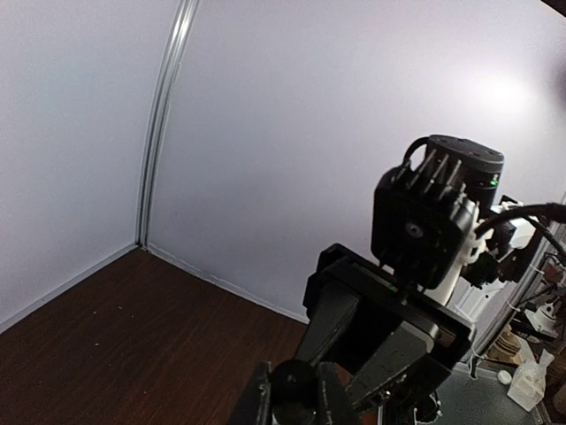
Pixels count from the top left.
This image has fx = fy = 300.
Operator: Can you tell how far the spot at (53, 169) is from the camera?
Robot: about 44.3 centimeters
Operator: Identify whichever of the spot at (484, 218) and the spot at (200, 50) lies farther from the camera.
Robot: the spot at (200, 50)
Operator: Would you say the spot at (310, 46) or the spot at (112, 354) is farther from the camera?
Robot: the spot at (310, 46)
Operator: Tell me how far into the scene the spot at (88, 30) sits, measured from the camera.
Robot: about 38.6 centimeters
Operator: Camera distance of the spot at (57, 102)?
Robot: about 39.5 centimeters
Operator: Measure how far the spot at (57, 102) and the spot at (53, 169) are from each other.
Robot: about 13.0 centimeters
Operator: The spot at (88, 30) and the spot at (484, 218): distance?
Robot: about 65.2 centimeters
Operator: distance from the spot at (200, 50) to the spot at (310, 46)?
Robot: about 27.6 centimeters
